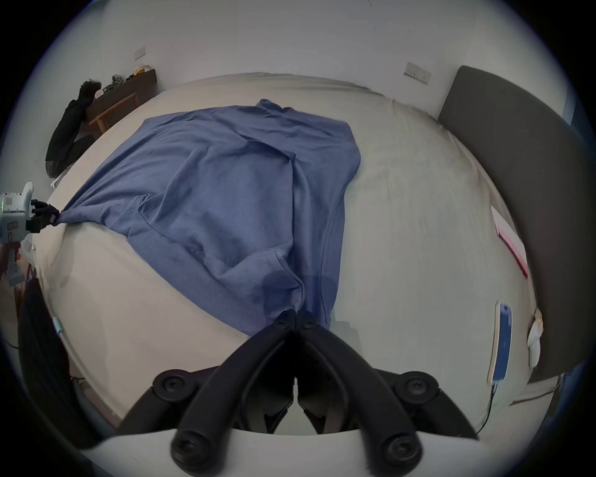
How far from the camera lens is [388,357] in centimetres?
13.8

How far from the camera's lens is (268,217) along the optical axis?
197mm

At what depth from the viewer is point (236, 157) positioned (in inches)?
10.00

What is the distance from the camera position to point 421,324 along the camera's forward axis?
0.509 ft

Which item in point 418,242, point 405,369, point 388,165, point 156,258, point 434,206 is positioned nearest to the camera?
point 405,369

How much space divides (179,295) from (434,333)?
29.0 cm

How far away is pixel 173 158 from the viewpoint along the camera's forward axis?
0.255 m

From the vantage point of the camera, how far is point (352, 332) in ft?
0.489

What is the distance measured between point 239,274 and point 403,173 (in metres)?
0.338

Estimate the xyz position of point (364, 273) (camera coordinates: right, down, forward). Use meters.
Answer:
(0.073, 0.038, 0.182)

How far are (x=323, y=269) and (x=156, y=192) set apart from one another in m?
0.264

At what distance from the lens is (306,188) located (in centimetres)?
22.2

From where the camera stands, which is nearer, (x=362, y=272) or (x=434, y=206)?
(x=362, y=272)

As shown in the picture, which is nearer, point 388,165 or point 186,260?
point 186,260

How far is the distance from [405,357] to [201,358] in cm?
20.4

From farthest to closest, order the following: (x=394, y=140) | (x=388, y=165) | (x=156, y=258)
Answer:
(x=394, y=140), (x=388, y=165), (x=156, y=258)

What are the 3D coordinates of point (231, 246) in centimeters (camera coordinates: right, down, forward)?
(-6.9, 0.8, 17.3)

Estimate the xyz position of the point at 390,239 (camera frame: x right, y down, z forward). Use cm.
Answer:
(11.9, 0.2, 20.9)

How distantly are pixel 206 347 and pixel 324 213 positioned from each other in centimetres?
19.4

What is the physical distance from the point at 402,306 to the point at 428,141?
587 mm

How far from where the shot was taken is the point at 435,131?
0.551 m

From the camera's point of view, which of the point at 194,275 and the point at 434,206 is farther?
the point at 434,206

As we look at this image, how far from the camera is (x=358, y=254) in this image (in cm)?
19.3
